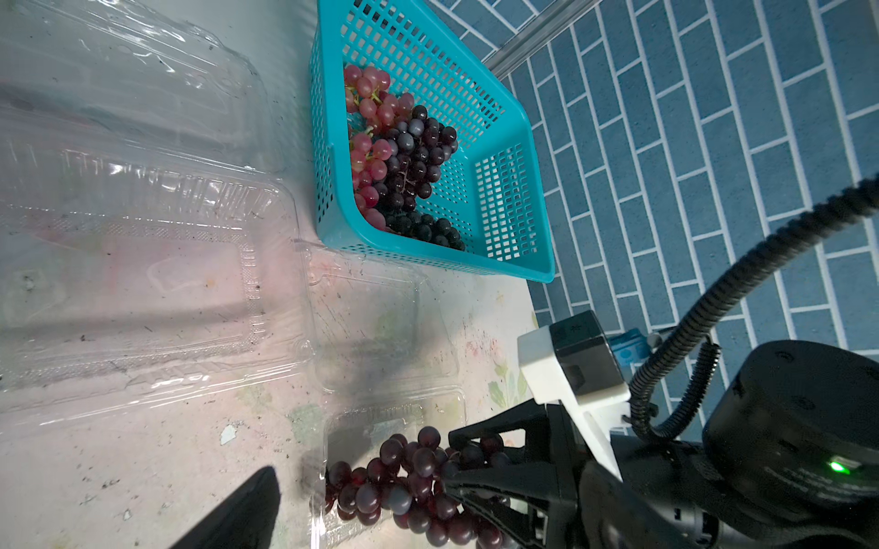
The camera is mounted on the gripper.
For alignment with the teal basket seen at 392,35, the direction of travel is left.
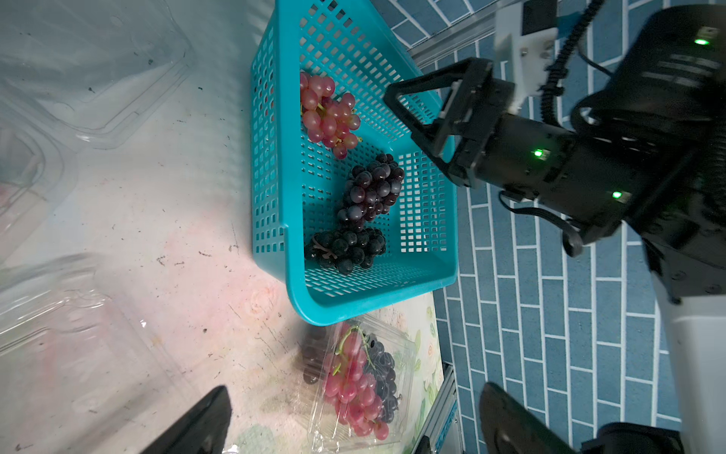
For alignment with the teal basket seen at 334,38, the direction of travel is left.
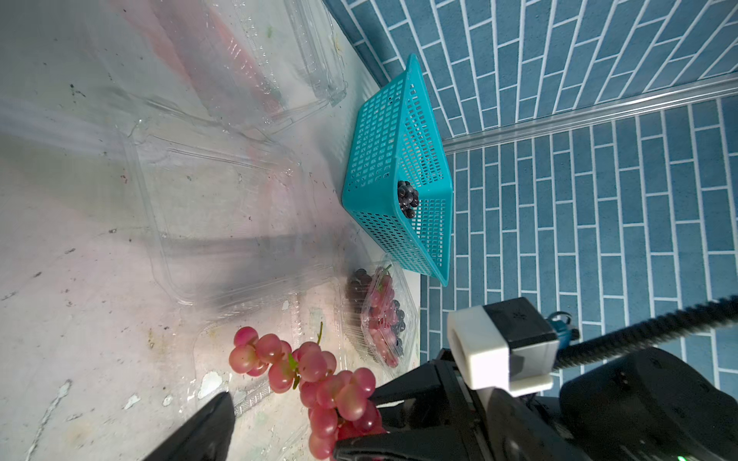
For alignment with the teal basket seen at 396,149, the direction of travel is right.
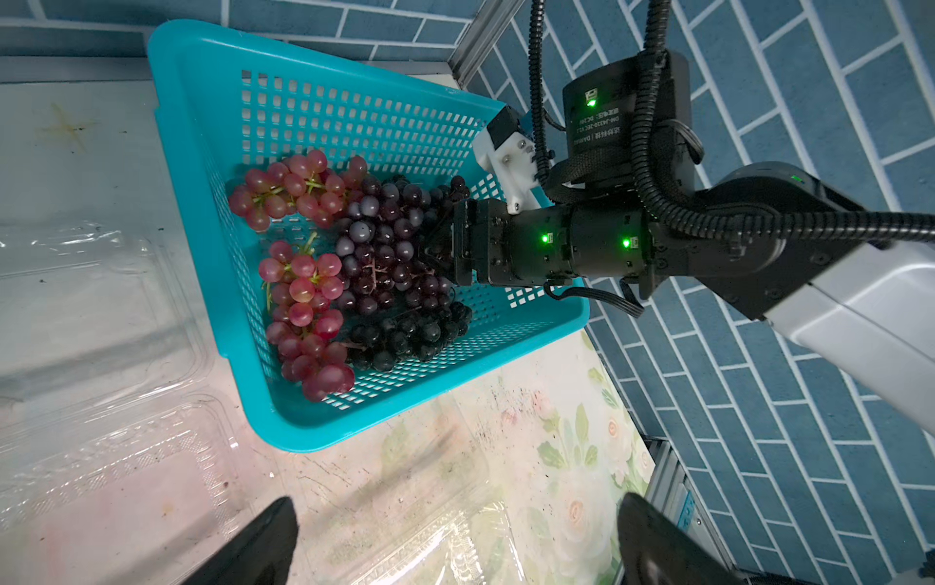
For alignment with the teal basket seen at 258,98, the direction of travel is left.
